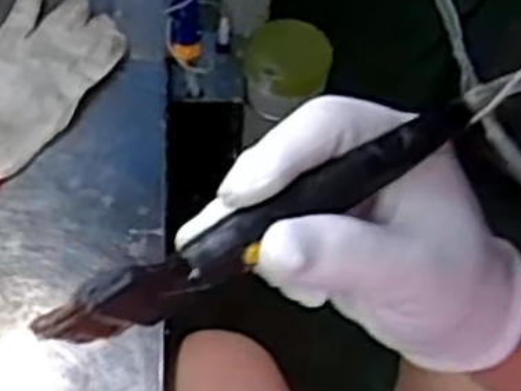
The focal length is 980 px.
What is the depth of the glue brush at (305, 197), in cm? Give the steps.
Opposite edges: (34, 334), (471, 113)
Real size parallel to the image plane ≈ 15.0 cm
Size in the image = √((471 − 34)² + (334 − 113)²) = 490 px
Distance = focal length × real size / size in the image = 980 × 15.0 / 490 = 30.0 cm
